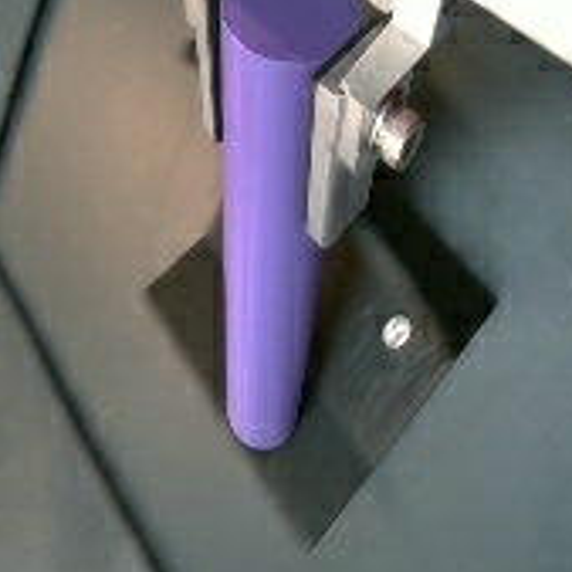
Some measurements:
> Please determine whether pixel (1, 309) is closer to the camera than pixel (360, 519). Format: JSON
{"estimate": false}
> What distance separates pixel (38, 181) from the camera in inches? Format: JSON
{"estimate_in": 13.8}
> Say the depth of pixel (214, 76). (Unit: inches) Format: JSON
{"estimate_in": 5.5}
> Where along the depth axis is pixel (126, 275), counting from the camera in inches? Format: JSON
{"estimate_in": 12.5}
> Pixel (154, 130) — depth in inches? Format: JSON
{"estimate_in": 11.5}
